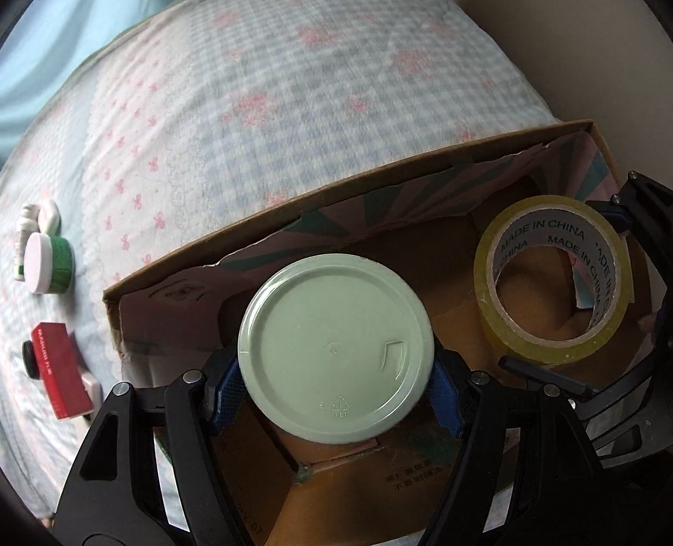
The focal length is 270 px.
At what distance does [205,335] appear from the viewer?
0.16 metres

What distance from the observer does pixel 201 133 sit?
197 millimetres

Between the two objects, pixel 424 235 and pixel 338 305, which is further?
pixel 424 235

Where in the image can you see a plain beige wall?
[596, 58]

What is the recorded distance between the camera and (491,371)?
180mm

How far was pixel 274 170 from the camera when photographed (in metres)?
0.20

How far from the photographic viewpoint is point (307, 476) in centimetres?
16.0

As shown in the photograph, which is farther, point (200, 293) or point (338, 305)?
point (200, 293)

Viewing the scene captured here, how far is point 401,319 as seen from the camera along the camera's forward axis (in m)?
0.09

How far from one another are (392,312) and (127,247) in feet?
0.79

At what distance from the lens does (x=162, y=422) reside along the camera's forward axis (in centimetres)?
6.2

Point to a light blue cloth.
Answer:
(44,50)

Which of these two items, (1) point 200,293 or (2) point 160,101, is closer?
(1) point 200,293

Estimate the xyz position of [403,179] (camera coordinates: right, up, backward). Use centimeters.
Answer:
(2.7, 3.8, -10.1)

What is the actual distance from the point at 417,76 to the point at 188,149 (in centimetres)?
23.2

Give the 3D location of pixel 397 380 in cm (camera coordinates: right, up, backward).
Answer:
(2.1, -3.6, -8.3)

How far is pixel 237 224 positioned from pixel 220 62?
25.5cm

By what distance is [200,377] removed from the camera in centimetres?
7.5

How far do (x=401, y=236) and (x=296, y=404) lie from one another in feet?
0.47
